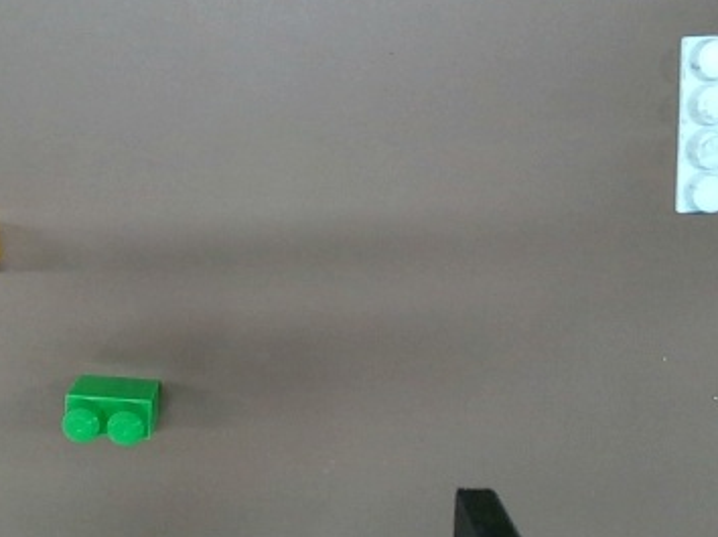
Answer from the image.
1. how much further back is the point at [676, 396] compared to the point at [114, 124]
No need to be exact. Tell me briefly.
Roughly 103 millimeters farther from the camera.
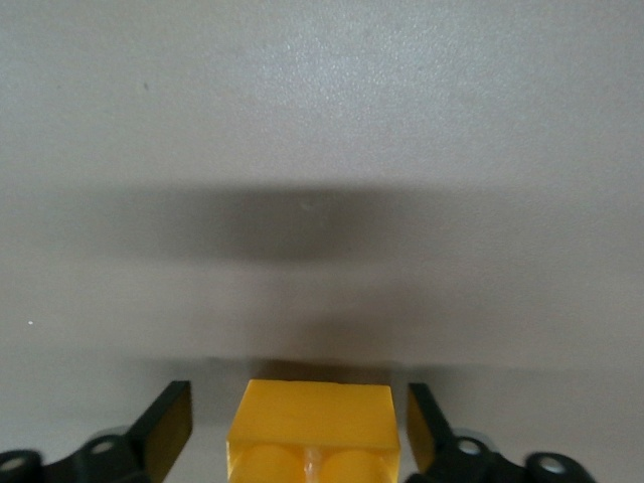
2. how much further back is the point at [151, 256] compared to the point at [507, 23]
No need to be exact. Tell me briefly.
Roughly 25 millimeters farther from the camera.
